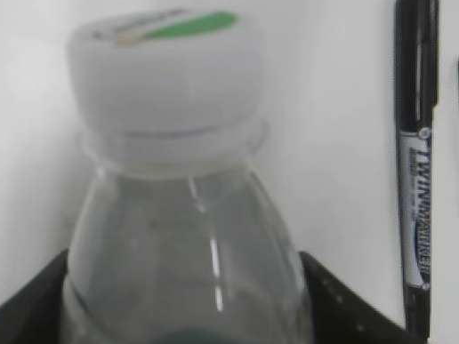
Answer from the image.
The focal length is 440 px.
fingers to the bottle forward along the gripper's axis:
4 cm
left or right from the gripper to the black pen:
Right
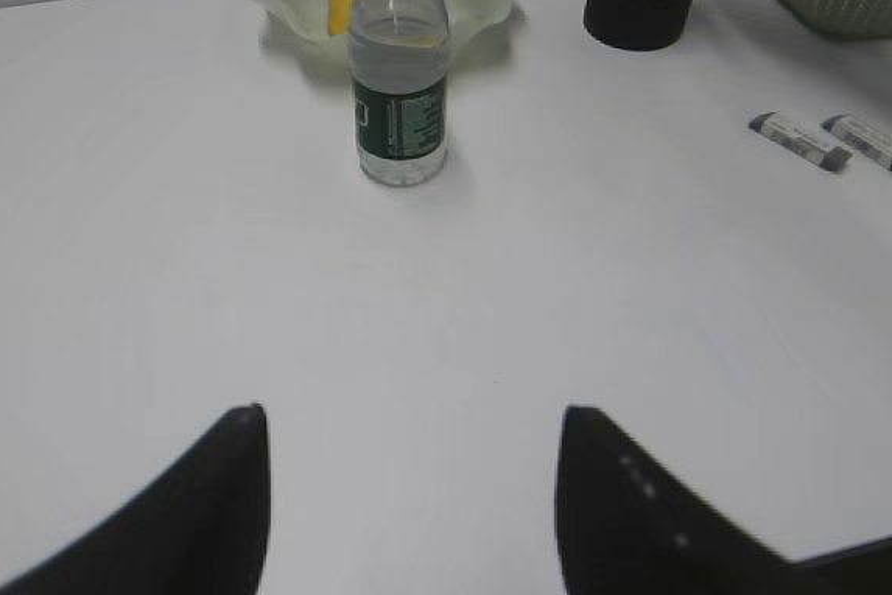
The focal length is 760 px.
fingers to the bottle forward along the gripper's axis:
34 cm
